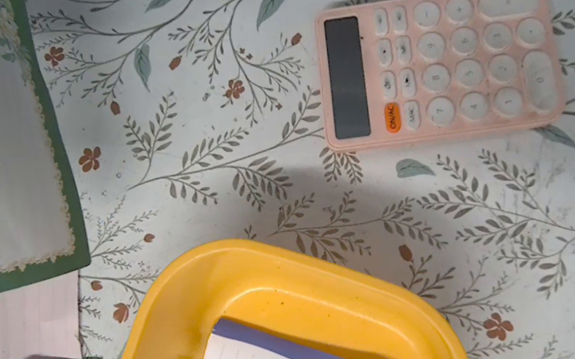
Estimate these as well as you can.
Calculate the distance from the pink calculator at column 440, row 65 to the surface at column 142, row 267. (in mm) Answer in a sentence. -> A straight line from the pink calculator at column 440, row 65 to the surface at column 142, row 267 would be 218 millimetres long.
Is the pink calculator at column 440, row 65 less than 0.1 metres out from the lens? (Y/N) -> N
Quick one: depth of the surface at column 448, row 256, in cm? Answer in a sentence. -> The surface at column 448, row 256 lies at roughly 27.6 centimetres from the camera.
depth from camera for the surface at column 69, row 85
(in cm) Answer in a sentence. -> The surface at column 69, row 85 sits 36.6 centimetres from the camera.
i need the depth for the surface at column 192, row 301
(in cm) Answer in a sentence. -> In this image, the depth of the surface at column 192, row 301 is roughly 26.6 centimetres.
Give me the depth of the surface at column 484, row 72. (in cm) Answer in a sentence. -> From the lens, the surface at column 484, row 72 is about 28.9 centimetres away.
